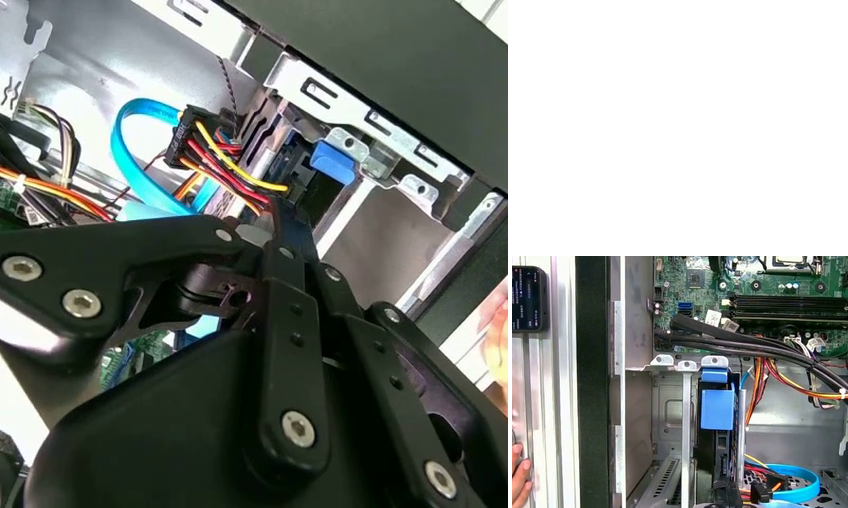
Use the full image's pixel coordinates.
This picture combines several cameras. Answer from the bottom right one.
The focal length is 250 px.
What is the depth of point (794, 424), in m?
0.321
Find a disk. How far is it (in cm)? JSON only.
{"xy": [721, 449], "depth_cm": 17.0}
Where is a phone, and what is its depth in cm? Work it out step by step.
Location: (525, 298)
Opposite edges: (529, 266), (529, 332)
Apparent size = 332 - 266 = 66 px
Physical size ≈ 8.0 cm
Distance from the camera = focal length · physical size / apparent size = 250 · 8.0 / 66 = 30.3 cm
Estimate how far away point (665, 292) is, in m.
0.293
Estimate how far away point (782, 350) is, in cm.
23.3
